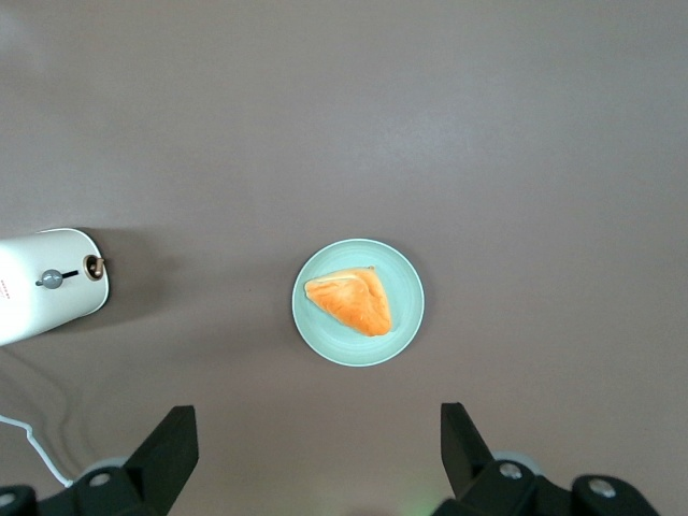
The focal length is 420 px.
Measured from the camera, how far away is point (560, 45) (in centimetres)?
58.8

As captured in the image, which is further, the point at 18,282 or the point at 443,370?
the point at 443,370

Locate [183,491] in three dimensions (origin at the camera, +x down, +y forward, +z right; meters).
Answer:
(0.397, 0.699, -0.282)

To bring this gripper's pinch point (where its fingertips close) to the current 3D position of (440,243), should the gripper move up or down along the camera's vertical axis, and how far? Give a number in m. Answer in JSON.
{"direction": "up", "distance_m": 0.077}

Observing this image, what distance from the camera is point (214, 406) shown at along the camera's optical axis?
0.68m

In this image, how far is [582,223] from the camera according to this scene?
2.051 feet

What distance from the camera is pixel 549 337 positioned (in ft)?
2.14

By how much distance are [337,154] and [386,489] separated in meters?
0.56

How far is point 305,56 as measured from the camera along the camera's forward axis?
594 millimetres

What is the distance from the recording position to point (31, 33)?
59.3cm

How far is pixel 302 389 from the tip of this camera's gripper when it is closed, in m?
0.54

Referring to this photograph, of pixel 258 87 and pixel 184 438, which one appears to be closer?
pixel 184 438

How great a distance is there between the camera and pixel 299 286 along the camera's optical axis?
631 millimetres

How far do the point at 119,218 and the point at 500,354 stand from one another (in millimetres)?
630

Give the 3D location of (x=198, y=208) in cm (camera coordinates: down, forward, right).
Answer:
(-7.7, 62.7, -22.8)

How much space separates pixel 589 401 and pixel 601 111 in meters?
0.46

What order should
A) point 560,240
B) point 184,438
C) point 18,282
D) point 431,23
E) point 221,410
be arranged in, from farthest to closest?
point 221,410
point 560,240
point 431,23
point 18,282
point 184,438

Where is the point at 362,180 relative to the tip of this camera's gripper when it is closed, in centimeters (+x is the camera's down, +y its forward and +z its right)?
(-17.1, 46.4, 3.1)

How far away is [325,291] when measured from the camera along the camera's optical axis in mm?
609

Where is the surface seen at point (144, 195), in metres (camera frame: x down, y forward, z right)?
(-0.097, 0.625, -0.310)

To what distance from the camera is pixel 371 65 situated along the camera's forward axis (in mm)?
595

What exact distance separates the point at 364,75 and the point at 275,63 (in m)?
0.13

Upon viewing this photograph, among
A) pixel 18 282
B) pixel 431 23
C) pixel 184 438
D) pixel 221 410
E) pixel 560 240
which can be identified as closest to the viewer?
pixel 184 438

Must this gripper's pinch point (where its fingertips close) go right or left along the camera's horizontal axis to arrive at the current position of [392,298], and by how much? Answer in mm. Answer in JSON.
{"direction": "right", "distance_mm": 77}

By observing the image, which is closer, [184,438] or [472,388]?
[184,438]

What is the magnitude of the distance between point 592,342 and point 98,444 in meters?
0.83

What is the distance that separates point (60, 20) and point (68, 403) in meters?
0.59
